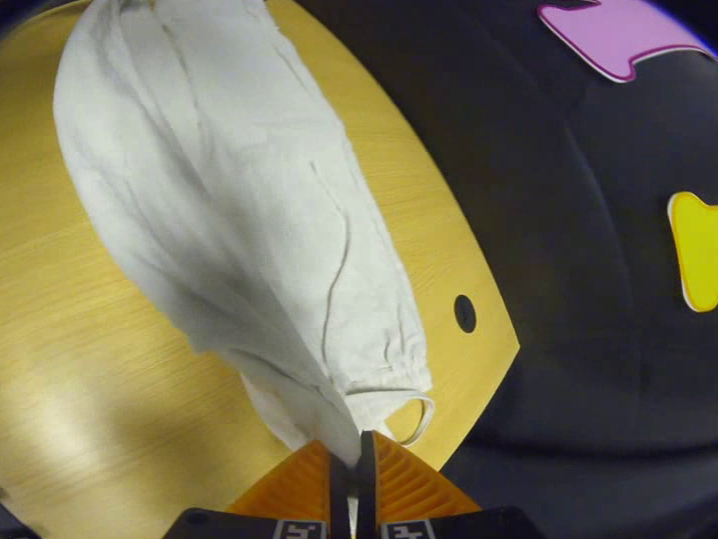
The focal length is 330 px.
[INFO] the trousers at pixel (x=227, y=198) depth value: 23.7 cm
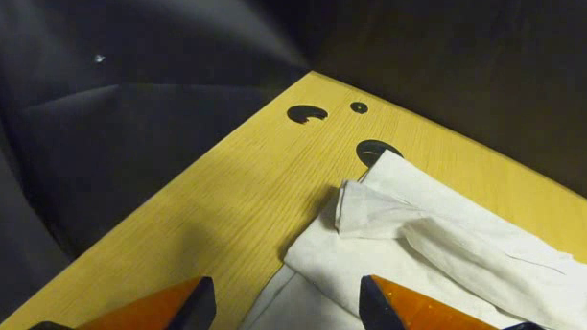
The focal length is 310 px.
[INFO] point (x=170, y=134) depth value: 48.2 cm
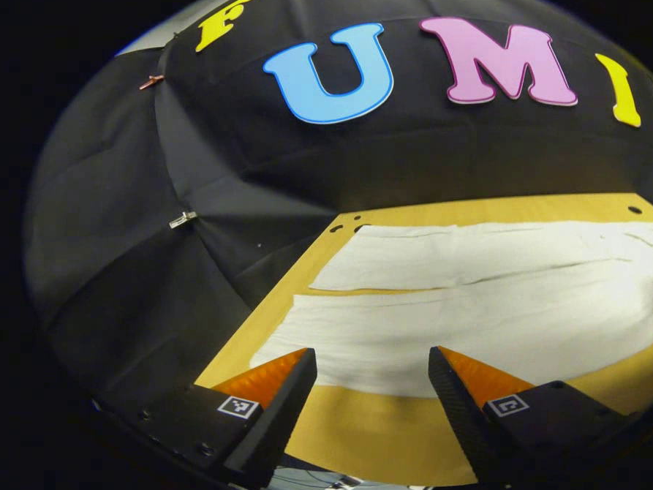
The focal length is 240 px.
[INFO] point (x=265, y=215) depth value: 83.5 cm
